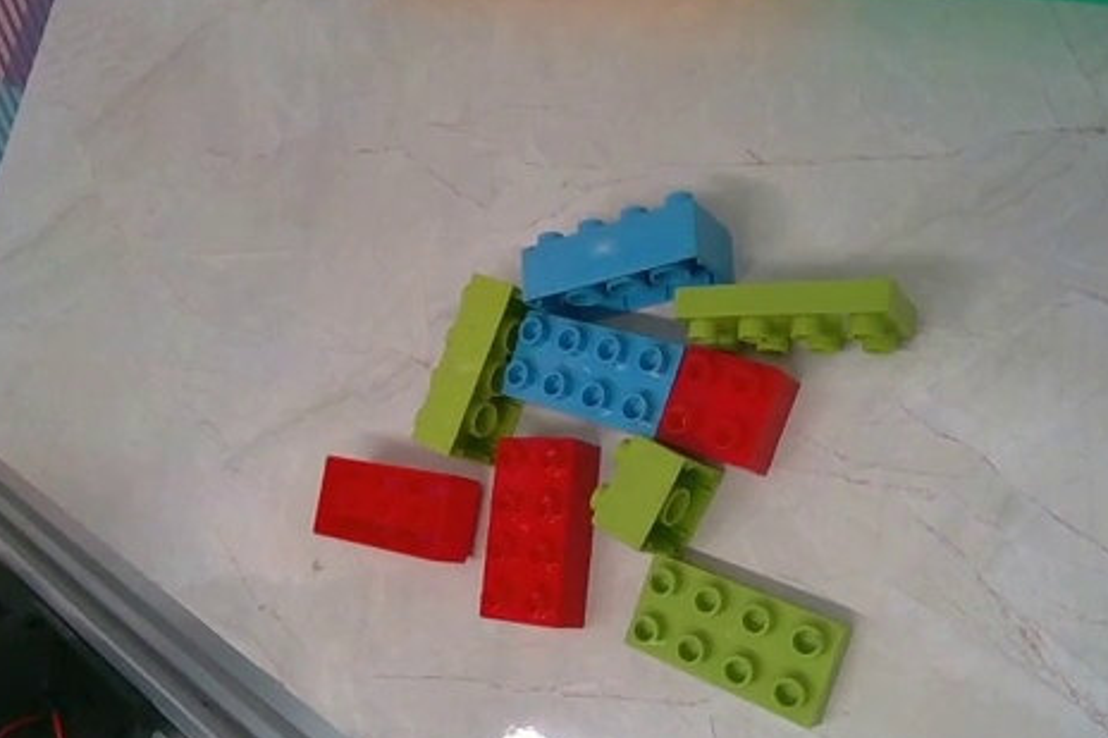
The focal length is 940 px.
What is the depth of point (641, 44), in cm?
34.5
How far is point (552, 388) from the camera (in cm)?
32.1
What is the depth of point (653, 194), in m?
0.333
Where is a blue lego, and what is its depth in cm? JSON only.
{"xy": [593, 371], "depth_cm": 31.4}
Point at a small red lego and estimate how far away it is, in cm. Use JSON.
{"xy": [545, 476], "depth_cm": 31.9}
